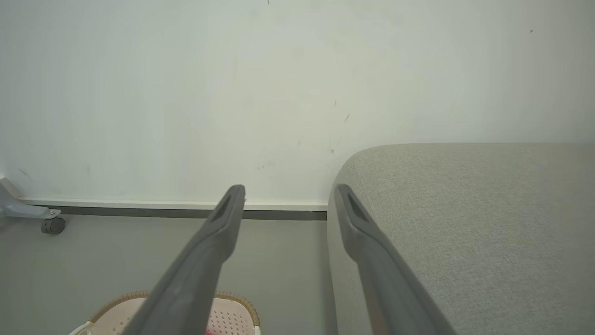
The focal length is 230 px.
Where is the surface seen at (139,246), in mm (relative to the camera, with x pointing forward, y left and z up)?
(668, 484, -185)

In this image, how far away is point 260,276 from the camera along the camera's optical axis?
58.7cm

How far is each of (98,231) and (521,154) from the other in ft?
3.638

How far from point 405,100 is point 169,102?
0.580 m

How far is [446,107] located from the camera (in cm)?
53.3

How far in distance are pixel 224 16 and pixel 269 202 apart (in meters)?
0.482

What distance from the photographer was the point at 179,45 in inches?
19.16

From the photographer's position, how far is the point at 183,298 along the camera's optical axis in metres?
0.062

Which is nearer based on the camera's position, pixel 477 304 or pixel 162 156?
pixel 477 304

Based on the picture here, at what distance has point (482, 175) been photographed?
318mm

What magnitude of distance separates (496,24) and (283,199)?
0.650 m

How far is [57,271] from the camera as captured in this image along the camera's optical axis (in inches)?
23.16

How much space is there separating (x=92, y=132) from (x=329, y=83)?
0.663 m

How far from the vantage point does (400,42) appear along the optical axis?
0.466 metres

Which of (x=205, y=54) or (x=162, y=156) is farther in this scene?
(x=162, y=156)

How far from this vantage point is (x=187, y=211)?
74.1cm

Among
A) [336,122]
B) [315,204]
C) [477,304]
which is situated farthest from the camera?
[315,204]

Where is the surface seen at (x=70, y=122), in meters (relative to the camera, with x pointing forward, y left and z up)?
(0.590, 0.632, 0.177)

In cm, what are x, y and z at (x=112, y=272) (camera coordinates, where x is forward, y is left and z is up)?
(59.3, 51.1, -23.9)

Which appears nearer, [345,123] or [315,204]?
[345,123]

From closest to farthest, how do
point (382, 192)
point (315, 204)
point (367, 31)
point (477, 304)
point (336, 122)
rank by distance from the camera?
point (477, 304), point (382, 192), point (367, 31), point (336, 122), point (315, 204)

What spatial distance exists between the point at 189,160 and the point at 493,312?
0.689m

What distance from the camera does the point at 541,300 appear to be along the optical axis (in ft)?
0.567
